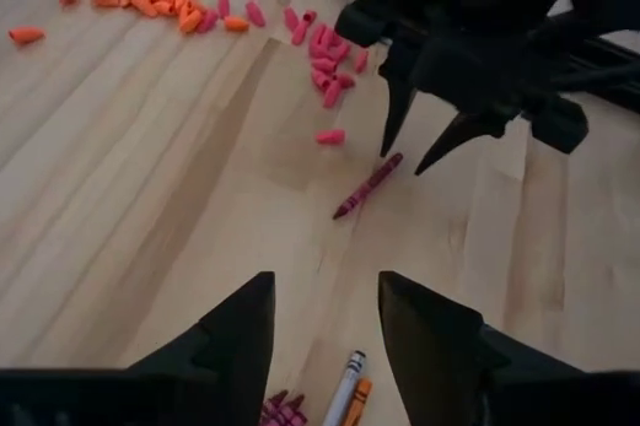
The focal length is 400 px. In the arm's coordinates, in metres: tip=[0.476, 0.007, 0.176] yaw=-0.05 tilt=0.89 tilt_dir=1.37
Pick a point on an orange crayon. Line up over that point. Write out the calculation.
Orange crayon: at (364, 384)
Spot straight below the gripper: (265, 386)
Offset right in the image ≈ 0.064 m
Offset up in the image ≈ 0.001 m
Image right, in the arm's axes = (cos(yaw), sin(yaw)) = (cos(-0.05), sin(-0.05)) = (0.999, -0.050)
Image up, in the arm's axes = (-sin(yaw), cos(yaw)) = (0.050, 0.999)
Move = offset right × image right + offset up × image up = 0.064 × (0.999, -0.050) + 0.001 × (0.050, 0.999) = (0.064, -0.002) m
New position = tip + move = (0.476, 0.007) + (0.064, -0.002) = (0.540, 0.005) m
Distance to move = √(0.064² + (-0.002)²) = 0.064 m
Already lined up (within 0.02 m)? 0.064 ≥ 0.02, so no
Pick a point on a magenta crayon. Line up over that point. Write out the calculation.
Magenta crayon: at (377, 177)
Spot straight below the gripper: (265, 386)
Offset right in the image ≈ 0.086 m
Offset up in the image ≈ 0.165 m
Image right, in the arm's axes = (cos(yaw), sin(yaw)) = (cos(-0.05), sin(-0.05)) = (0.999, -0.050)
Image up, in the arm's axes = (-sin(yaw), cos(yaw)) = (0.050, 0.999)
Move = offset right × image right + offset up × image up = 0.086 × (0.999, -0.050) + 0.165 × (0.050, 0.999) = (0.094, 0.161) m
New position = tip + move = (0.476, 0.007) + (0.094, 0.161) = (0.570, 0.168) m
Distance to move = √(0.094² + 0.161²) = 0.186 m
Already lined up (within 0.02 m)? 0.186 ≥ 0.02, so no
